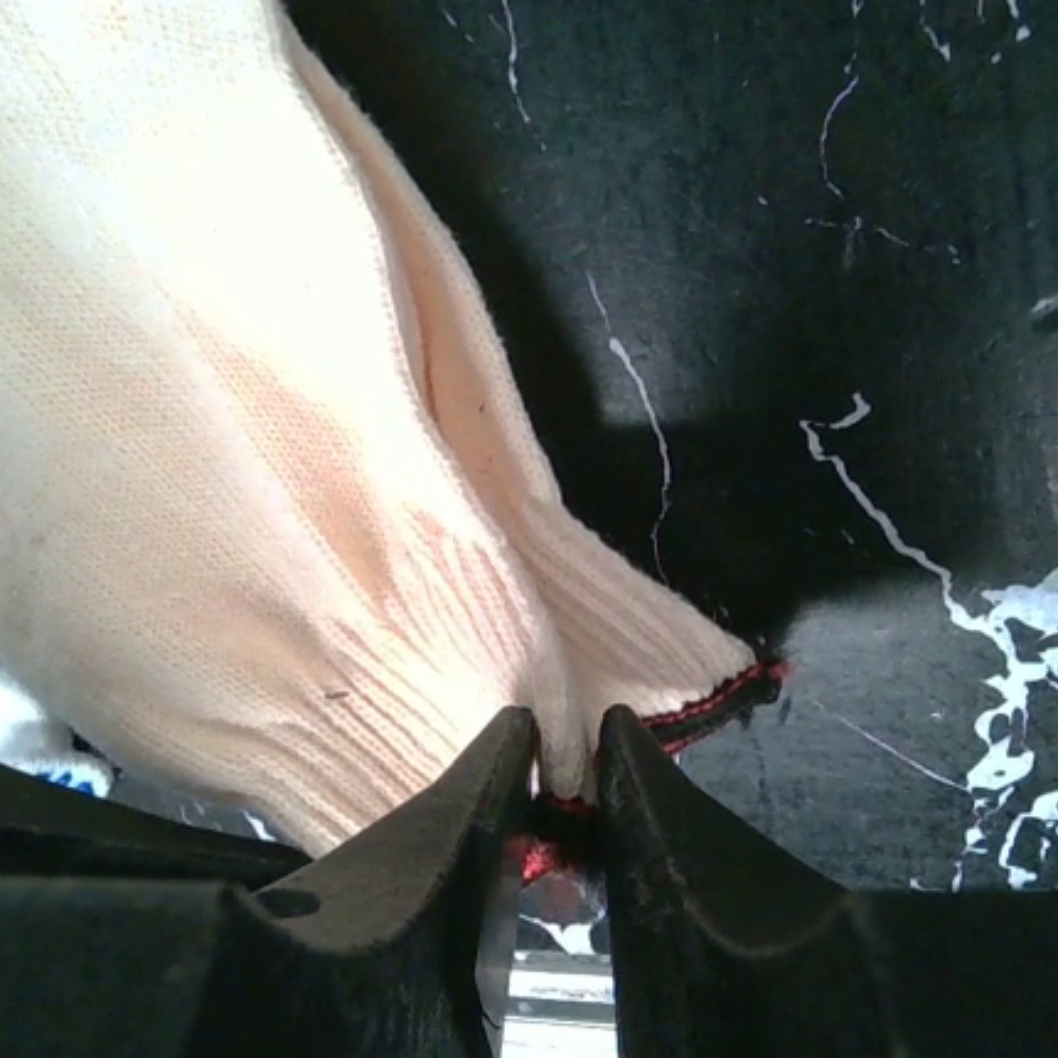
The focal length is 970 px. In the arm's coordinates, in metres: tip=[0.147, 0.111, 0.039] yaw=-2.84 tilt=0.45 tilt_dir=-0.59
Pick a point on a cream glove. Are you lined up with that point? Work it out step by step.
Cream glove: pixel (84, 220)
Where the gripper would land: (585, 690)
Error right in the picture: about -0.086 m
Error up in the picture: about 0.068 m
Picture right, in the arm's axes = (cos(yaw), sin(yaw)) = (cos(-2.84), sin(-2.84)) = (-0.955, -0.297)
Picture up, in the arm's axes = (-sin(yaw), cos(yaw)) = (0.297, -0.955)
Move = error right * picture right + error up * picture up = -0.086 * (-0.955, -0.297) + 0.068 * (0.297, -0.955) = (0.102, -0.039) m
Goal = tip + move = (0.147, 0.111) + (0.102, -0.039) = (0.249, 0.072) m
Length of the move = sqrt(0.102^2 + (-0.039)^2) = 0.109 m
Lined up (within 0.02 m)? 0.109 >= 0.02, so no
